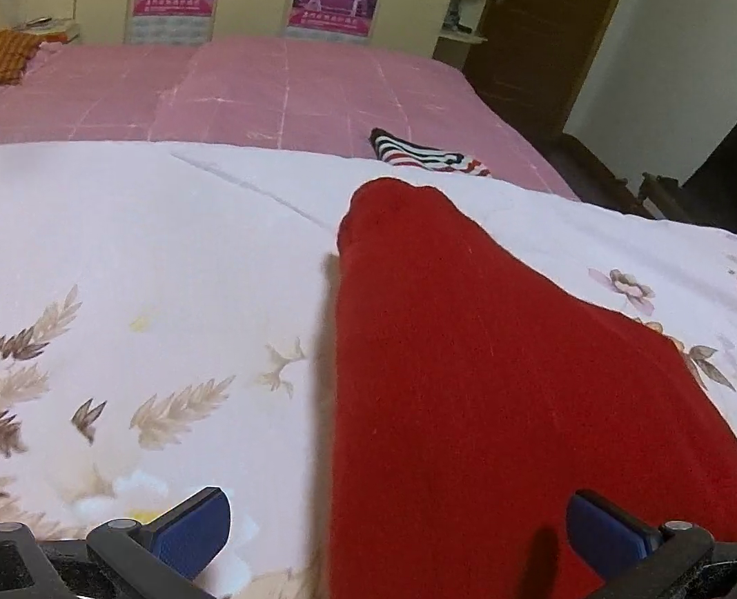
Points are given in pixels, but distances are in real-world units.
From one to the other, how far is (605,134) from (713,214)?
51.30 inches

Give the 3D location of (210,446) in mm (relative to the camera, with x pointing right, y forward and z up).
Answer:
(-69, 210, -62)

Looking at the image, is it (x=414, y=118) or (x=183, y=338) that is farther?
(x=414, y=118)

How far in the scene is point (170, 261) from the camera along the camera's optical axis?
0.29 m

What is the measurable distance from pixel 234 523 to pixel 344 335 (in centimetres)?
8.8

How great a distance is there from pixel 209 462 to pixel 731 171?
2.43 metres

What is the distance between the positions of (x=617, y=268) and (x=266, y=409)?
12.81 inches

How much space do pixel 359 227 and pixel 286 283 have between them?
0.06m

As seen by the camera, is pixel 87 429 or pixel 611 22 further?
pixel 611 22

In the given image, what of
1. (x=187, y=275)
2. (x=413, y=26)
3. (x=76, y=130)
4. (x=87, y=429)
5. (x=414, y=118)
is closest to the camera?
(x=87, y=429)

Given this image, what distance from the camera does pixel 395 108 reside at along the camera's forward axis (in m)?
1.28

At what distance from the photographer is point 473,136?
48.83 inches

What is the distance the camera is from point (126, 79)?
1339mm

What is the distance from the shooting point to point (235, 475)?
7.93 inches

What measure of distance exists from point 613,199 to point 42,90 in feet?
9.28

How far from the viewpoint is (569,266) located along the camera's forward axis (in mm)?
387

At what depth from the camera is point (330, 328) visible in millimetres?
281

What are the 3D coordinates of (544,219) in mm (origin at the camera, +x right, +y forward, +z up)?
(156, 440, 75)

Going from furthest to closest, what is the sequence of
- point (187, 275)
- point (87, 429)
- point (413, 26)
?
point (413, 26) > point (187, 275) > point (87, 429)

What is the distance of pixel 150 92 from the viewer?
1247 millimetres

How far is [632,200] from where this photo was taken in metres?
2.65

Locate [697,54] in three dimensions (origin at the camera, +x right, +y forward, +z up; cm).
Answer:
(173.5, 214.8, 141.4)

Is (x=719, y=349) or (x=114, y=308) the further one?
(x=719, y=349)
